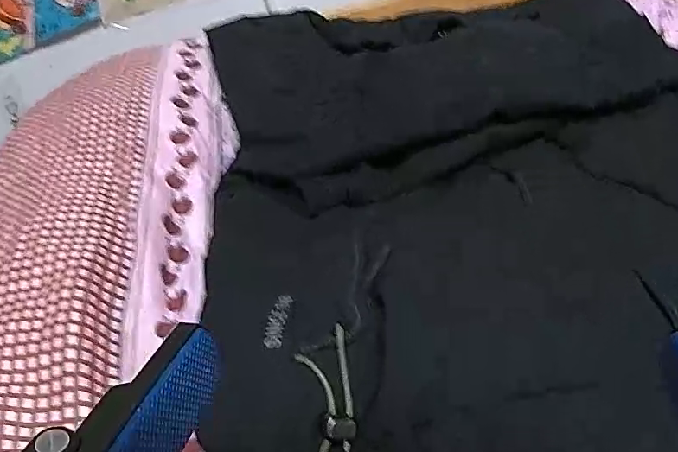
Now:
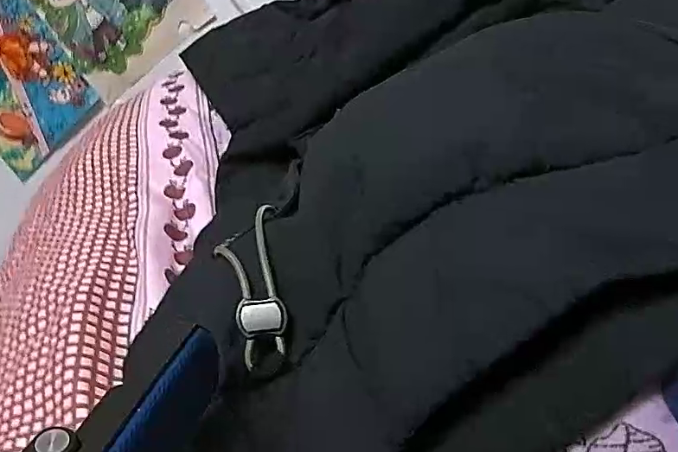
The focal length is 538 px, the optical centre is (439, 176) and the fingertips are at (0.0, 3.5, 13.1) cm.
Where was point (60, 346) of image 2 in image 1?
[59, 318]
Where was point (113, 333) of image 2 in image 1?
[109, 317]
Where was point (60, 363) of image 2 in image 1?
[59, 338]
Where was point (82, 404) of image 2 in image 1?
[82, 401]
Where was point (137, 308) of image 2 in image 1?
[132, 297]
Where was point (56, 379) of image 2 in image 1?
[54, 352]
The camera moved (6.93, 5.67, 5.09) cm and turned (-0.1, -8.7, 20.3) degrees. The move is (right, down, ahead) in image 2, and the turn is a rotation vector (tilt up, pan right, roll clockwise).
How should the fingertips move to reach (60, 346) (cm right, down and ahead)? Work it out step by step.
Same point in image 1: (59, 318)
Lens distortion: too large to triangulate
Depth by eye ≈ 24.7 cm
Right of the camera ≈ -22.4 cm
Down from the camera ≈ 10.0 cm
Offset = (right, down, depth) - fingertips = (-22.4, 10.0, 24.7) - (0.0, 3.5, 13.1) = (-22.4, 6.5, 11.6) cm
Would the fingertips close on that exact spot? no
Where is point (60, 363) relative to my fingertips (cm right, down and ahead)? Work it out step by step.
Same point in image 1: (59, 338)
Lens distortion: too large to triangulate
Depth by eye ≈ 23.6 cm
Right of the camera ≈ -21.6 cm
Down from the camera ≈ 10.6 cm
Offset = (right, down, depth) - fingertips = (-21.6, 10.6, 23.6) - (0.0, 3.5, 13.1) = (-21.6, 7.1, 10.5) cm
Would the fingertips close on that exact spot? no
